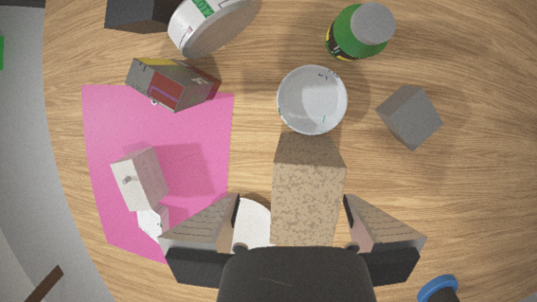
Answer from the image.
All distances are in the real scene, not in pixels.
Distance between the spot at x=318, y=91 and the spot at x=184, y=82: 6 inches
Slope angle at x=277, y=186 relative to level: 1°
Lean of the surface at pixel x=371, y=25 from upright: 90°
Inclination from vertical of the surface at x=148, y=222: 67°
